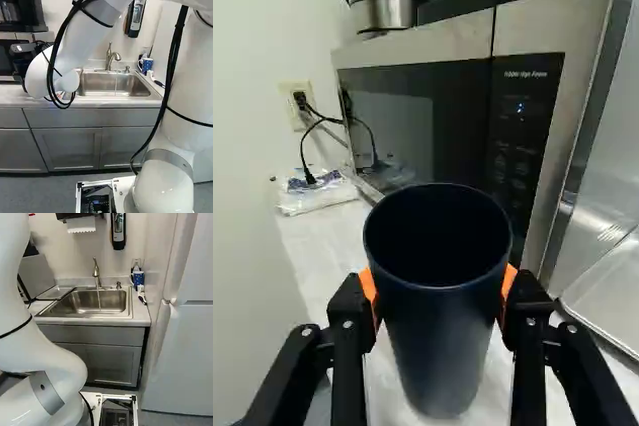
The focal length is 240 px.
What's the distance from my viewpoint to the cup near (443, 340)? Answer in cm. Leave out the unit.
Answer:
11.4
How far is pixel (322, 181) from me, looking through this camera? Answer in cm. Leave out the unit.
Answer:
64.2
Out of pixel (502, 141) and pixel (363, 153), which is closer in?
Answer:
pixel (502, 141)
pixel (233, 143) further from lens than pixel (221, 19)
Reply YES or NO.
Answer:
YES
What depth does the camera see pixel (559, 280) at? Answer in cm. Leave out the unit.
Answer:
27.3
